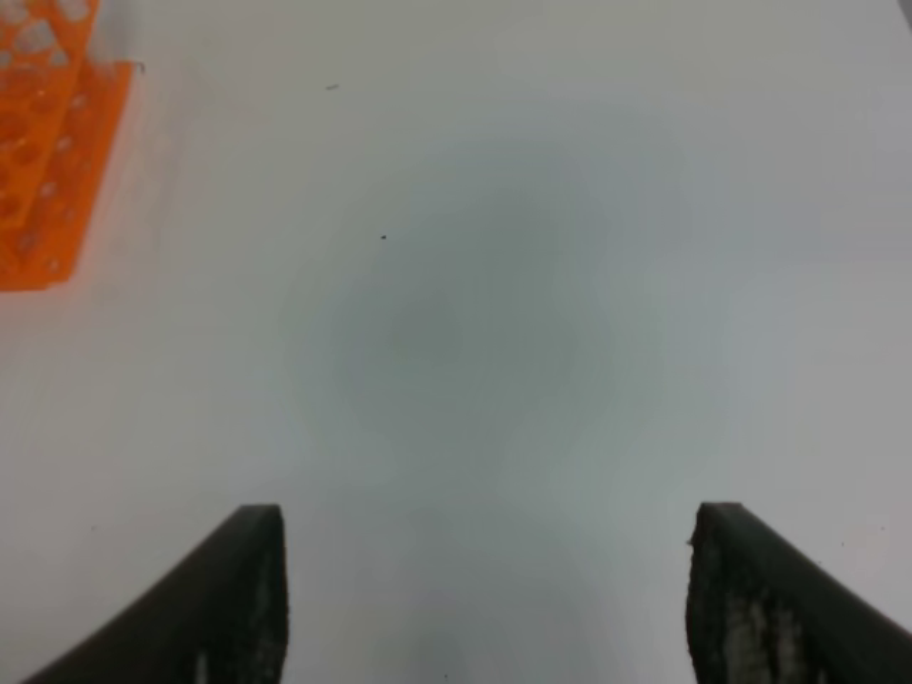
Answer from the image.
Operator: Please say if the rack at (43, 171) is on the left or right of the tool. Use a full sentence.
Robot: Aligning the TCP with the rack at (43, 171) requires a shift to the left.
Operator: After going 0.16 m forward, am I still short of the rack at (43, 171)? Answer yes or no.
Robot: Yes
